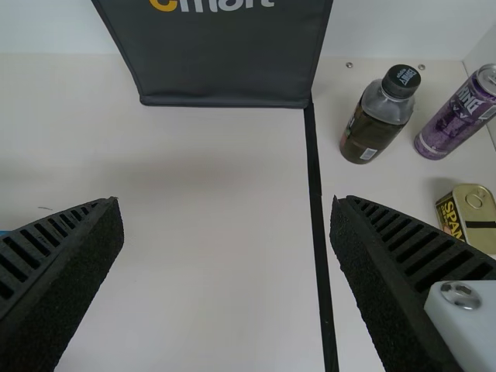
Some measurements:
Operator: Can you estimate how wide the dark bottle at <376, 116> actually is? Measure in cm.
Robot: 6.5 cm
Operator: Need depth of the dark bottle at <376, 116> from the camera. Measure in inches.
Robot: 15.4 in
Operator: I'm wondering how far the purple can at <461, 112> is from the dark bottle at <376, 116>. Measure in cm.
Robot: 12.4 cm
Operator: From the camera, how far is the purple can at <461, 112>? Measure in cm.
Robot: 40.7 cm
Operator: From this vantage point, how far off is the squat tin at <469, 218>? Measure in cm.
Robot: 41.2 cm
